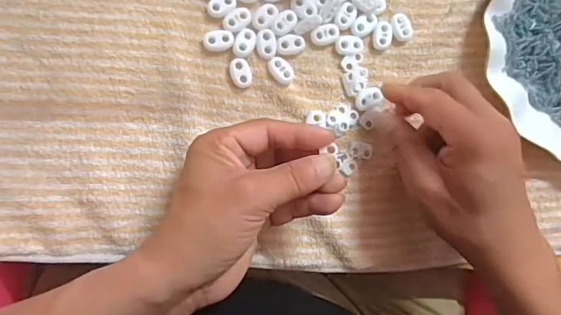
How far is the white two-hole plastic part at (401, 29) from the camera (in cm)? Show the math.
Edge pixels: (398, 13), (406, 42)
Real size ≈ 2.4 cm
Apparent size = √((406 − 398)² + (42 − 13)²) = 30 px
Focal length ≈ 450 px
Distance from the camera = focal length × real size / apparent size = 450 × 2.4 / 30 = 36.0 cm
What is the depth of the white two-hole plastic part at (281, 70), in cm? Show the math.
Edge pixels: (271, 58), (290, 83)
Real size ≈ 2.4 cm
Apparent size = √((290 − 271)² + (83 − 58)²) = 31 px
Distance from the camera = focal length × real size / apparent size = 450 × 2.4 / 31 = 34.8 cm
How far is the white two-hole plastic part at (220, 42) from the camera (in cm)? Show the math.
Edge pixels: (202, 40), (234, 40)
Real size ≈ 2.4 cm
Apparent size = 234 − 202 = 32 px
Distance from the camera = focal length × real size / apparent size = 450 × 2.4 / 32 = 33.8 cm
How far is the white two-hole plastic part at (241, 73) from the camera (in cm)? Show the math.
Edge pixels: (240, 57), (240, 88)
Real size ≈ 2.3 cm
Apparent size = 88 − 57 = 31 px
Distance from the camera = focal length × real size / apparent size = 450 × 2.3 / 31 = 33.4 cm
